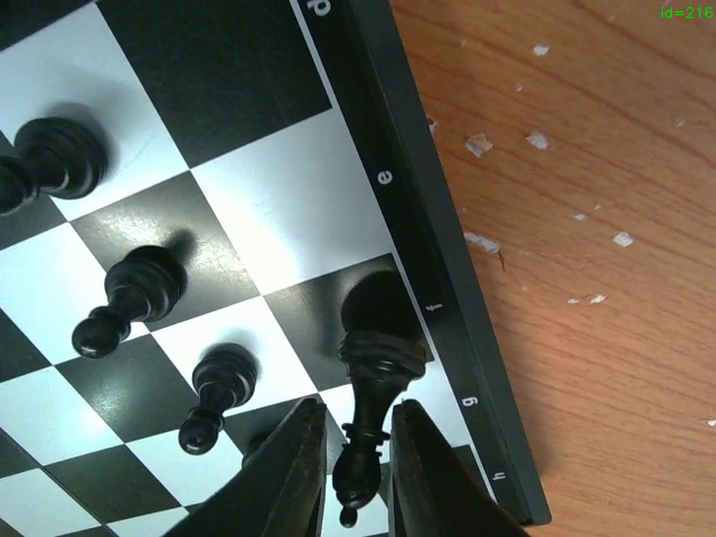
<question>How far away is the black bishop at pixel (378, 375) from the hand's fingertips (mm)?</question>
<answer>About 11 millimetres</answer>
